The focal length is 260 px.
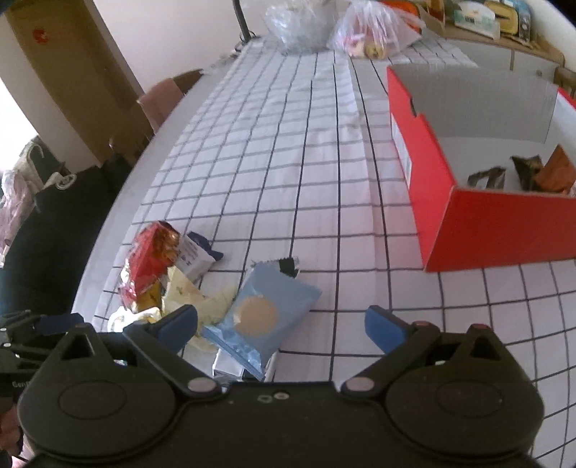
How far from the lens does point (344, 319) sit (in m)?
0.213

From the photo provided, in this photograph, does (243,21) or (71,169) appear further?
(71,169)

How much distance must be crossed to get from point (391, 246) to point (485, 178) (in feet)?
0.412

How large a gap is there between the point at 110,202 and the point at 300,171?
617 millimetres

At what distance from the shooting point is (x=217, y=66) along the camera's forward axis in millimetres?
738

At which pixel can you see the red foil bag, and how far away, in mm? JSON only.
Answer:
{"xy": [151, 259], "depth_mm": 249}

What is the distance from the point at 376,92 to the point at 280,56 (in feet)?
1.346

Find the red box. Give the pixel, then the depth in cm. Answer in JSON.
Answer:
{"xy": [485, 223], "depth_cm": 14.2}

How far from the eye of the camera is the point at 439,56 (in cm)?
45.5

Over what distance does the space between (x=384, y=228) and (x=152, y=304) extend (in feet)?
0.808

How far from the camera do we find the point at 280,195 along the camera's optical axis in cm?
31.1

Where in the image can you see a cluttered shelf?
(485, 17)

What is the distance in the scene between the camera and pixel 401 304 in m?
0.205

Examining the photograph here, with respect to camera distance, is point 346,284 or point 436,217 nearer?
point 436,217

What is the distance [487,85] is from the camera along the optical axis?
0.214 m

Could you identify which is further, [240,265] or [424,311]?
[240,265]

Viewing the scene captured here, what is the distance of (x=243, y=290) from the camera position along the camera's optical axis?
0.213 m

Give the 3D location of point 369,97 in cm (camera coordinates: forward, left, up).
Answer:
(38.7, -14.5, 24.9)

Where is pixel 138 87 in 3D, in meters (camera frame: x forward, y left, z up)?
(2.114, 1.480, 1.616)

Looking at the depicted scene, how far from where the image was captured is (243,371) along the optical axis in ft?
0.616

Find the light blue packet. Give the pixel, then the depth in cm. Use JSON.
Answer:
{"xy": [262, 316], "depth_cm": 19.3}
